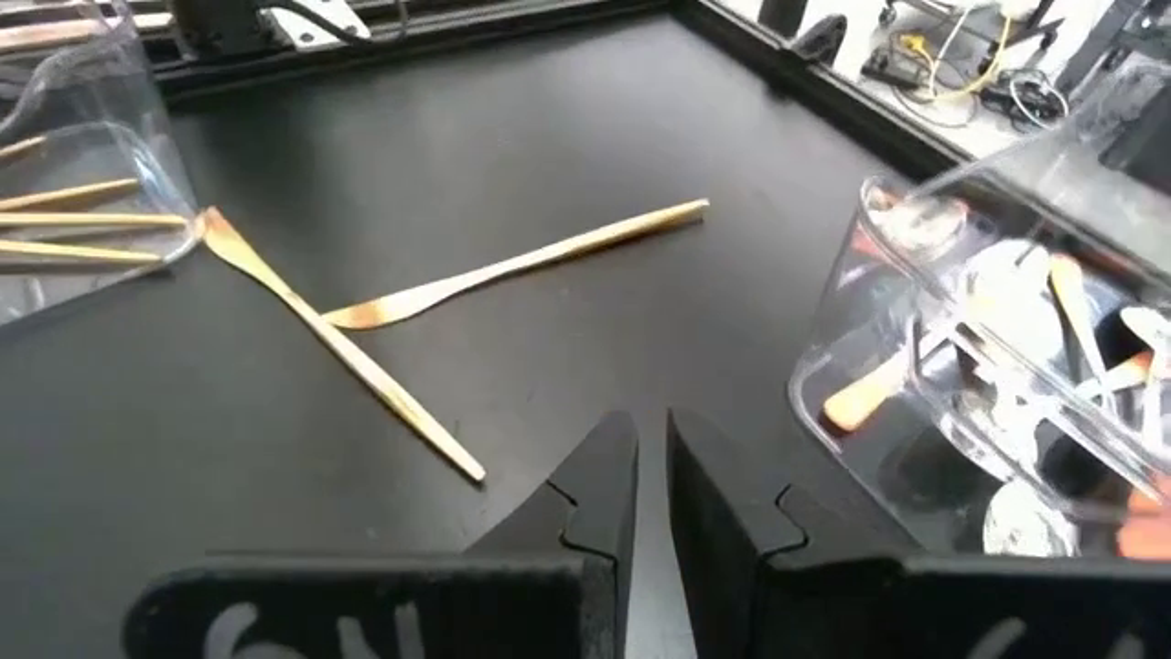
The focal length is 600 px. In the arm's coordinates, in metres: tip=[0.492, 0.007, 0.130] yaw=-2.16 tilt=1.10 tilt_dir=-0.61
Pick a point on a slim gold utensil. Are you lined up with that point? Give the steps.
Slim gold utensil: at (225, 240)
Going straight down, the gripper lands at: (604, 644)
Offset right in the image ≈ -0.199 m
Offset up in the image ≈ 0.186 m
Image right, in the arm's axes = (cos(yaw), sin(yaw)) = (cos(-2.16), sin(-2.16)) = (-0.556, -0.831)
Image up, in the arm's axes = (-sin(yaw), cos(yaw)) = (0.831, -0.556)
Move = offset right × image right + offset up × image up = -0.199 × (-0.556, -0.831) + 0.186 × (0.831, -0.556) = (0.265, 0.062) m
New position = tip + move = (0.492, 0.007) + (0.265, 0.062) = (0.757, 0.069) m
Length of the move = √(0.265² + 0.062²) = 0.272 m
Lined up (within 0.02 m)? 0.272 ≥ 0.02, so no
